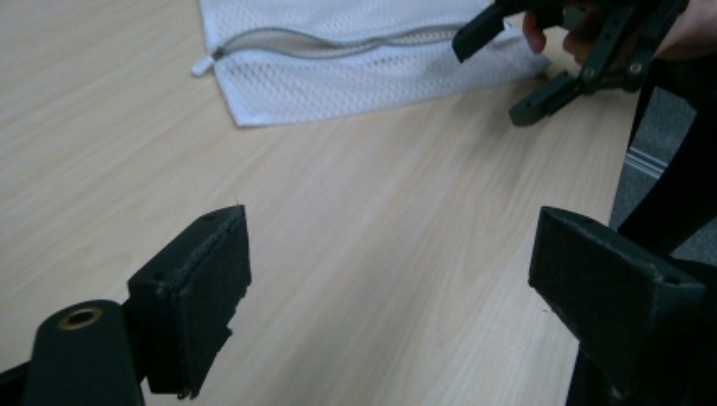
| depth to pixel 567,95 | 0.23 meters |
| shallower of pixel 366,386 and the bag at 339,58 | pixel 366,386 |
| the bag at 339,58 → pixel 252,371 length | 0.24 meters |
